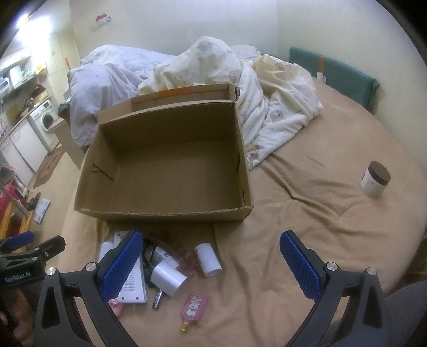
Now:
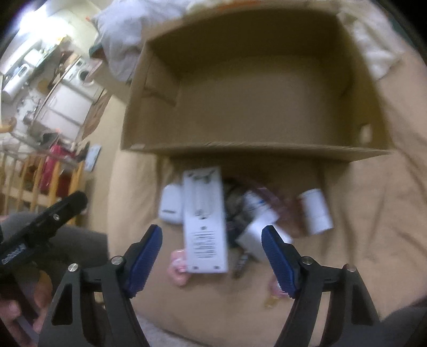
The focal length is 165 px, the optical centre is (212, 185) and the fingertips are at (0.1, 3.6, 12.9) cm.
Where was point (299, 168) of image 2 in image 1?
[196, 230]
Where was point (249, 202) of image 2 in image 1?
[158, 254]
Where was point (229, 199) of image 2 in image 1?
[146, 252]
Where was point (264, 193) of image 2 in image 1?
[168, 248]
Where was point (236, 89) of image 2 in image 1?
[159, 170]
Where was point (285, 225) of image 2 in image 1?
[183, 270]
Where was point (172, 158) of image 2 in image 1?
[108, 222]
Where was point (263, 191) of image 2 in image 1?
[168, 247]
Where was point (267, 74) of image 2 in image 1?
[182, 158]
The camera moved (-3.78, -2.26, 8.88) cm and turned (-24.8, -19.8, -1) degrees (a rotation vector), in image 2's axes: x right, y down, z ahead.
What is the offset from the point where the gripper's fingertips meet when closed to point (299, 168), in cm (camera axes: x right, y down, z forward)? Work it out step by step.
In image 1: (196, 230)
Lens distortion: too large to triangulate
Depth ≈ 18.0 cm
Right of the camera ≈ 10.6 cm
Down from the camera ≈ -2.1 cm
From the fingertips = (right, down, depth) − fingertips = (10.6, -2.1, 18.0) − (0.1, 3.6, 12.9) = (10.5, -5.7, 5.1) cm
Would the fingertips close on that exact spot? no
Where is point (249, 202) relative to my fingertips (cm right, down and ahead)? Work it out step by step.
In image 1: (158, 254)
Lens distortion: too large to triangulate
Depth ≈ 17.7 cm
Right of the camera ≈ 4.1 cm
Down from the camera ≈ 1.9 cm
From the fingertips = (right, down, depth) − fingertips = (4.1, 1.9, 17.7) − (0.1, 3.6, 12.9) = (4.0, -1.7, 4.8) cm
Would the fingertips close on that exact spot? no
